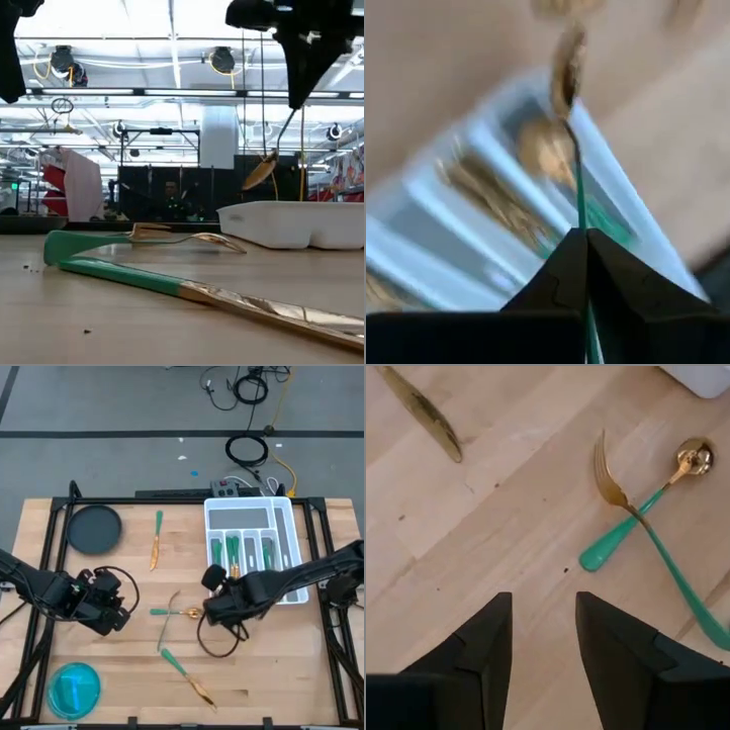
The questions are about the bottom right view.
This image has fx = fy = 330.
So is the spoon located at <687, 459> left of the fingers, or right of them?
right

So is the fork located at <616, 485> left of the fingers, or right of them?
right

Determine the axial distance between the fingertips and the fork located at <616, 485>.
~7.3 inches

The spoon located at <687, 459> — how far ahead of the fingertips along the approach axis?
~7.9 inches

